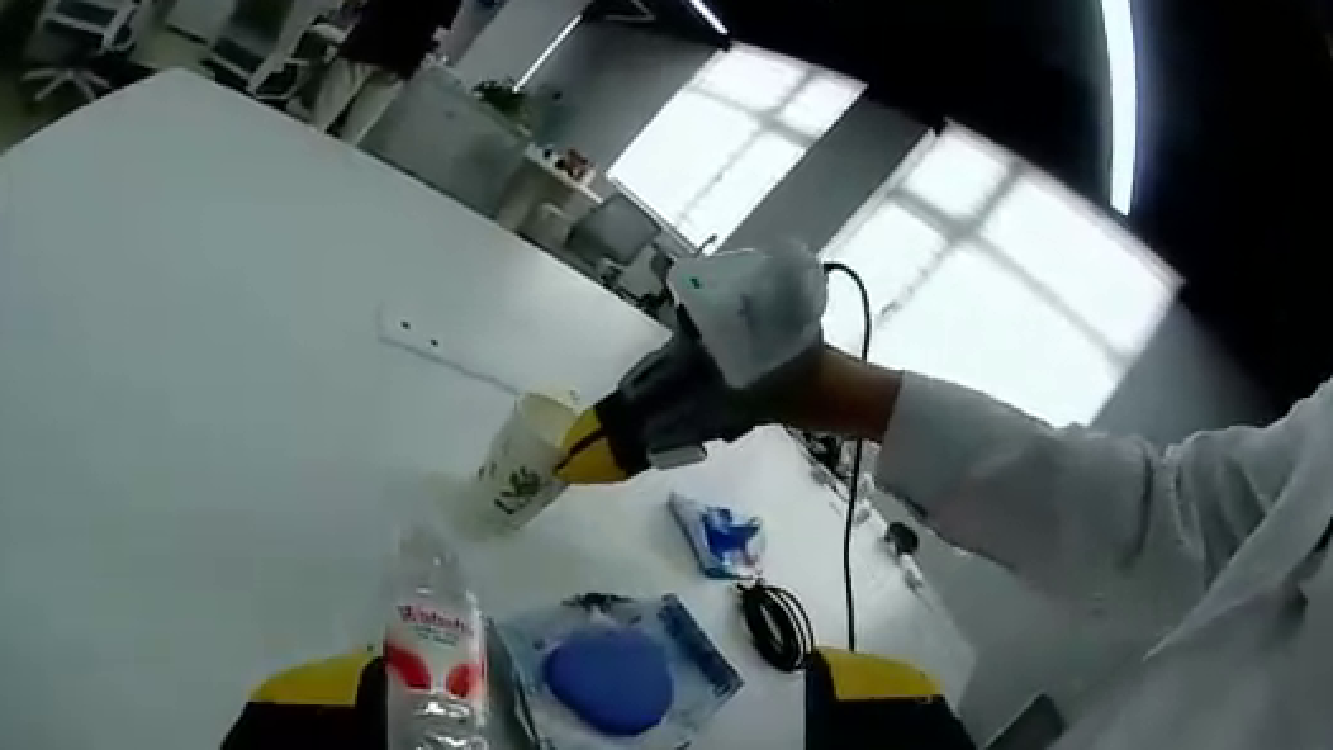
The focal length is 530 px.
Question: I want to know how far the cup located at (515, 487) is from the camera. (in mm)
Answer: It's 359mm away.

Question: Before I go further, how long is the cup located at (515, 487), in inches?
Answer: close to 4in

